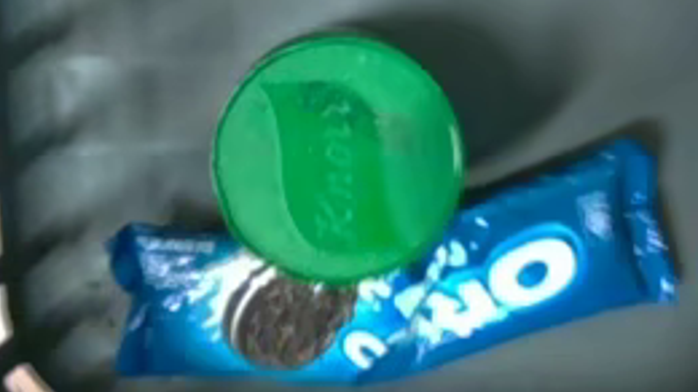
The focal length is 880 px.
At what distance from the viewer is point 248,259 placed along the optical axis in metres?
0.292

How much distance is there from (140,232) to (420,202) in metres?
0.114

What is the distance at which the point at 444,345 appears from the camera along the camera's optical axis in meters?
0.304

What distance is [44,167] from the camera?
0.311 m

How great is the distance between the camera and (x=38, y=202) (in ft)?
1.031

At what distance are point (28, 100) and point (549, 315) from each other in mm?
196

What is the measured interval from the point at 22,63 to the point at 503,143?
0.171 meters

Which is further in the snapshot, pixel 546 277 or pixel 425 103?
pixel 546 277

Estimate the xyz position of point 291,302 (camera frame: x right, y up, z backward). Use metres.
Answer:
(-0.019, -0.035, -0.296)

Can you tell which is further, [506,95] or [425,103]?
[506,95]

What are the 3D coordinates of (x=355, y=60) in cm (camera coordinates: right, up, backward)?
(0.2, 3.5, -22.0)

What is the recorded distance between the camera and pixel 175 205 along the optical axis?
1.039 feet

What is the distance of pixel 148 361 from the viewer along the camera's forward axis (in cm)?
31.3

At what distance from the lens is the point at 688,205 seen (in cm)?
31.3

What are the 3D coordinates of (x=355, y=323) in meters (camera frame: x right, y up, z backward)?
(0.002, -0.043, -0.300)

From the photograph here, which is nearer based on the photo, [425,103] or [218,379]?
[425,103]

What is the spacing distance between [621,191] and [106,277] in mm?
185

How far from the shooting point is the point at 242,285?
0.294m

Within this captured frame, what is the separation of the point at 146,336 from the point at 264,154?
114 millimetres

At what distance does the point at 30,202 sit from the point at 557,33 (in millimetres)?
196

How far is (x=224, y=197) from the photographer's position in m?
0.227
